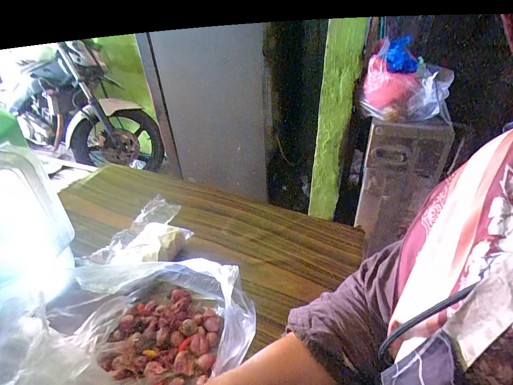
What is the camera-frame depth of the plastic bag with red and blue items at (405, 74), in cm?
91.1
